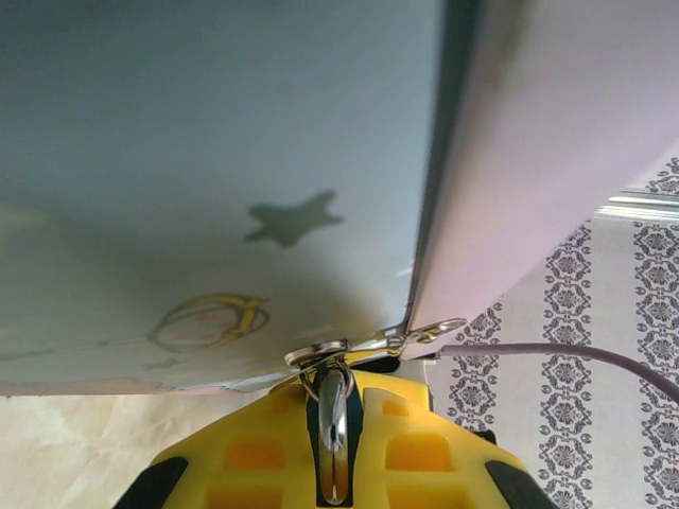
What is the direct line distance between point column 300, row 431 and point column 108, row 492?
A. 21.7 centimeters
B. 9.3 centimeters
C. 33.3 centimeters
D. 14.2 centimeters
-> D.
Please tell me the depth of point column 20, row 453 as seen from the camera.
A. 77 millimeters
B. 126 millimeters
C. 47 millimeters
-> B.
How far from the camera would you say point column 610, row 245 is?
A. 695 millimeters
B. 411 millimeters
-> A.
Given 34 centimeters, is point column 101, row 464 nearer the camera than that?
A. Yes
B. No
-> A.
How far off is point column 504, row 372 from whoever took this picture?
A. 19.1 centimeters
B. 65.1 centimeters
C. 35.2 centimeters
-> B.
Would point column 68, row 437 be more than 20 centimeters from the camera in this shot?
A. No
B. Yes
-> A.
